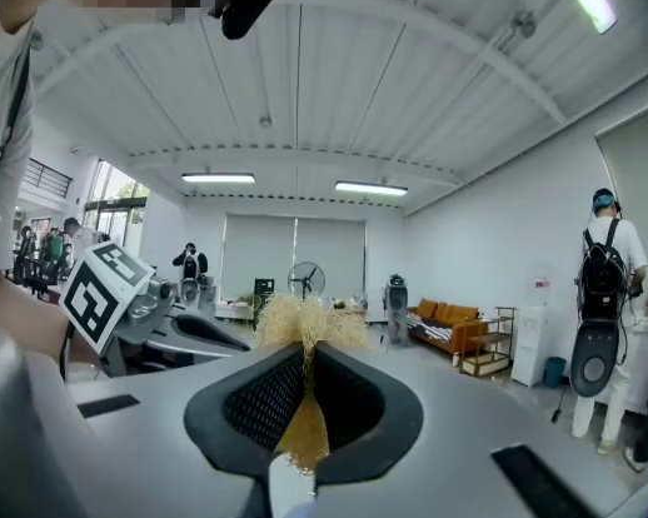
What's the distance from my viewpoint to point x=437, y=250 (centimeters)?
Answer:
339.7 centimeters
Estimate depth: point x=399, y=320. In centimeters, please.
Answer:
302.6 centimeters
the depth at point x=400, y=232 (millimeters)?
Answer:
4382 millimeters
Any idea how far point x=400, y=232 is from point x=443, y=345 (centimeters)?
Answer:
278.7 centimeters
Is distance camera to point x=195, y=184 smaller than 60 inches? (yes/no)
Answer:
no
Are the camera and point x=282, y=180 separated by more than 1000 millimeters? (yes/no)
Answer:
yes
